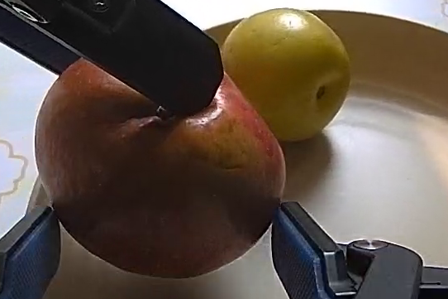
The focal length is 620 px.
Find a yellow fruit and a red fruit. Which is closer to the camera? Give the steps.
Yellow fruit: pixel (288, 61), depth ≈ 19.8 cm
Red fruit: pixel (150, 192), depth ≈ 11.9 cm
Depths: 11.9 < 19.8
Answer: red fruit
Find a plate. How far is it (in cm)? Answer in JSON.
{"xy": [444, 151], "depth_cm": 21.3}
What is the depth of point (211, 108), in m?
0.124
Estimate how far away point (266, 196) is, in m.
0.127
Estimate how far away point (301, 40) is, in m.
0.199
